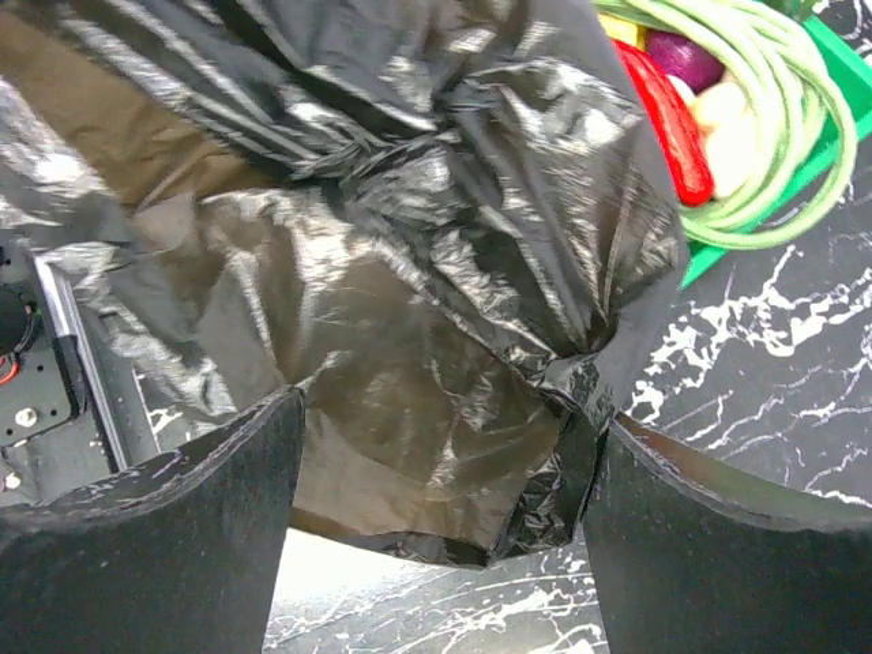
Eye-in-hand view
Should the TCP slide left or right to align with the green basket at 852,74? right
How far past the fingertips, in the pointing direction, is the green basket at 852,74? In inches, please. 12 in
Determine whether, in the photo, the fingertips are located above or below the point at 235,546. above
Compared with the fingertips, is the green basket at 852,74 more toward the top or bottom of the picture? top
